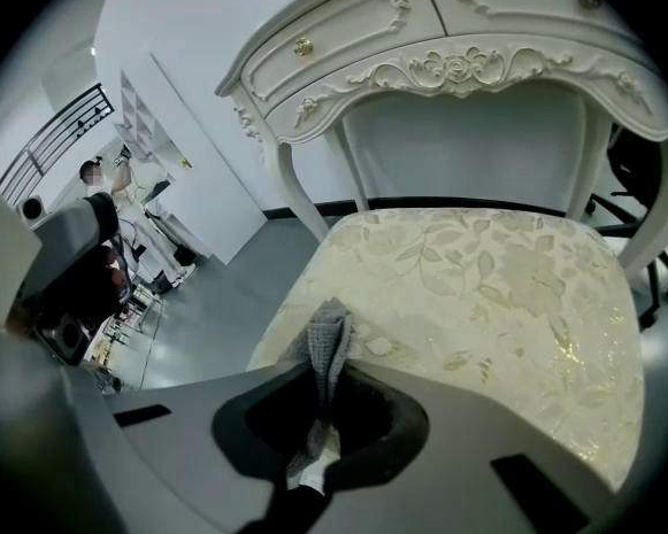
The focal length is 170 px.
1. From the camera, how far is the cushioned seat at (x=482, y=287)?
99mm.
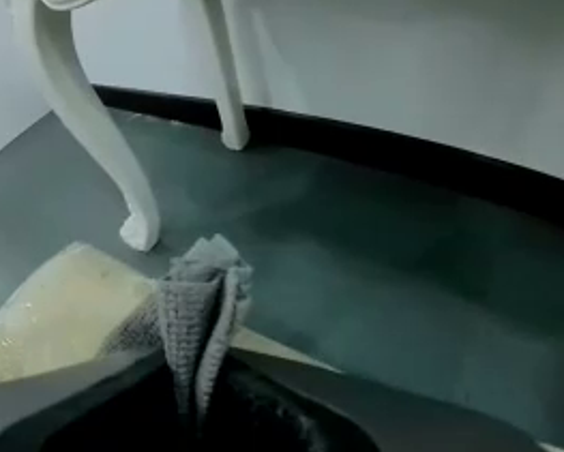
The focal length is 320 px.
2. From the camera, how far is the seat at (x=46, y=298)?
133mm.
